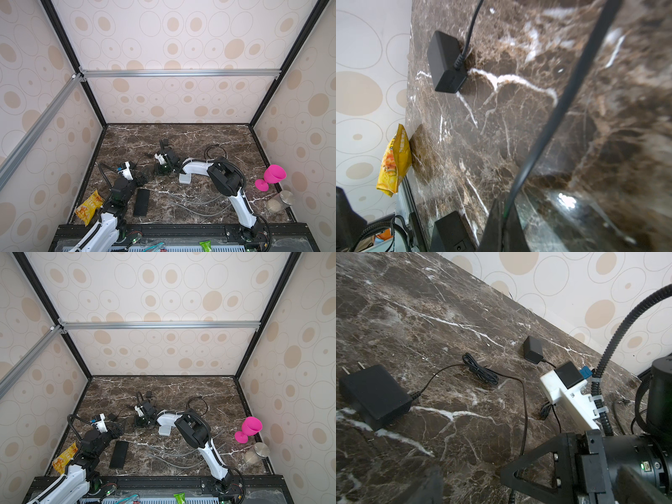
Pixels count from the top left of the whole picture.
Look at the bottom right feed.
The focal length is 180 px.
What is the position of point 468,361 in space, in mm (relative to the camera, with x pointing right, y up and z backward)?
(-52, 25, -289)

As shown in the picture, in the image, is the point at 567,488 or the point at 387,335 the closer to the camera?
the point at 567,488

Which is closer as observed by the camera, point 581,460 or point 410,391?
point 581,460

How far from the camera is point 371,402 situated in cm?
18.1

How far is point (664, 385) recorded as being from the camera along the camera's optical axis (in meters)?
0.14

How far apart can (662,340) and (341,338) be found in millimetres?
934

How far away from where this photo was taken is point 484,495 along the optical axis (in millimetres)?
203

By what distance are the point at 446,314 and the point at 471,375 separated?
0.409ft

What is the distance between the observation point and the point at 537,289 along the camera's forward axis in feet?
1.76

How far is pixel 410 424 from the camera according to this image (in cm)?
21.0

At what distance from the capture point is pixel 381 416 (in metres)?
0.18

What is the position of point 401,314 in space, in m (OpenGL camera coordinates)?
(-0.146, 0.087, -0.287)

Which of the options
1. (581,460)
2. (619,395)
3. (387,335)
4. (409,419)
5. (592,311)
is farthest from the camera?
(592,311)

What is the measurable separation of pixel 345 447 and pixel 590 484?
8.16 inches

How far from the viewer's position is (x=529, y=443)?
0.880ft

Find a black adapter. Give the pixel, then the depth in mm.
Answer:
(374, 394), 186 mm

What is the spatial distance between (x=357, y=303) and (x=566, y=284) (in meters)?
0.49

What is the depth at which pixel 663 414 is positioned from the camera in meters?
0.14
